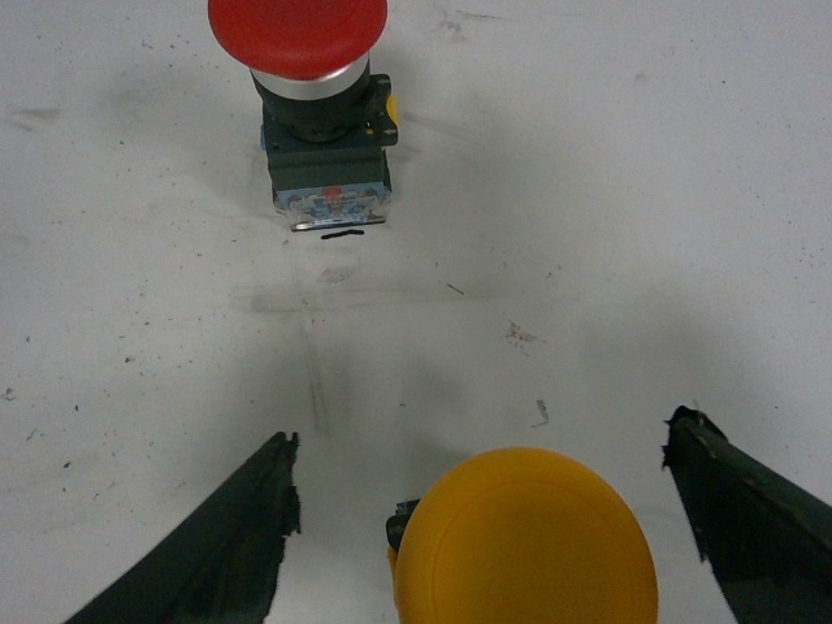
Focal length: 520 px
- If this photo were flipped left-to-right, would the red-capped button at (x=299, y=39) appear to the right or left of the yellow cap at (x=521, y=538)?
A: left
B: right
- B: right
- If the image were rotated 180 degrees, which side of the red-capped button at (x=299, y=39) would the yellow cap at (x=521, y=538) be on, left or right?
A: right
B: left
- B: left
- Towing the yellow cap at (x=521, y=538) and the red-capped button at (x=299, y=39) away from the lens together, is the red-capped button at (x=299, y=39) the trailing one?
A: yes
B: no
- B: no
